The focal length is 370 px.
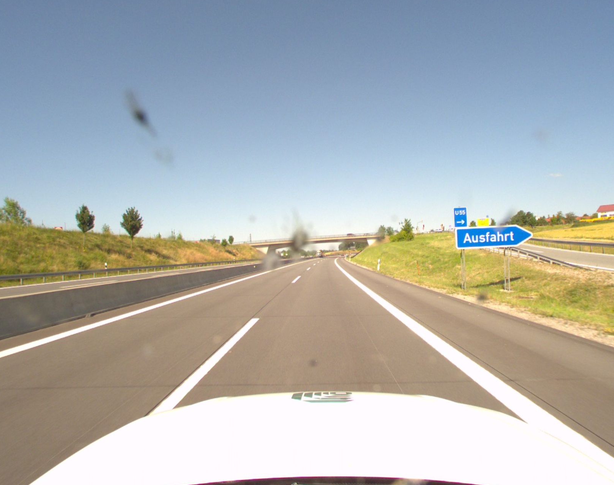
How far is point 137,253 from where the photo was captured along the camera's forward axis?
5470 centimetres

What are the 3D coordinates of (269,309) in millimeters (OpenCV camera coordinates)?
(-1026, 1863, 10257)

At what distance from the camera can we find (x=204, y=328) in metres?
7.72

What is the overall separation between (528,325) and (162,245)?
2656 inches

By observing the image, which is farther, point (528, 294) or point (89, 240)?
point (89, 240)

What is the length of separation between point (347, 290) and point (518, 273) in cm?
1023

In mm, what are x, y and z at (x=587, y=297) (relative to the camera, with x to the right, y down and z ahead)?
(9459, 1837, 12164)

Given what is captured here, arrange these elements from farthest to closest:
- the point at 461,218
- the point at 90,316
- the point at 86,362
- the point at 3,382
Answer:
the point at 461,218
the point at 90,316
the point at 86,362
the point at 3,382

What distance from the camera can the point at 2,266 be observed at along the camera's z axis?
29160 mm

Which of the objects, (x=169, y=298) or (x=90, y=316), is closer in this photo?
(x=90, y=316)

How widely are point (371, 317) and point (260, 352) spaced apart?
3.76 metres

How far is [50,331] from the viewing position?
769 cm

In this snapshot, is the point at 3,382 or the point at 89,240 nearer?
the point at 3,382

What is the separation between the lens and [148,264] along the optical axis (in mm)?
51796

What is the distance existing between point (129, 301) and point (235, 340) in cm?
690

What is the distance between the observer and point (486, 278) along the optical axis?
2093cm

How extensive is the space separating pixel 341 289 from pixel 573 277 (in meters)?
9.57

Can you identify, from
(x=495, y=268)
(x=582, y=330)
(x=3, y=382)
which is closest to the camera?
(x=3, y=382)

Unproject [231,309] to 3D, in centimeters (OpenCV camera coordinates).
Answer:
(-214, 191, 1063)

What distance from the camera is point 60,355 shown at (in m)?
5.89

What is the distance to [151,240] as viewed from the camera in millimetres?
65915

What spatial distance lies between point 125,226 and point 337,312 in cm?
5289

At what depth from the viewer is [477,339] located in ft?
20.5
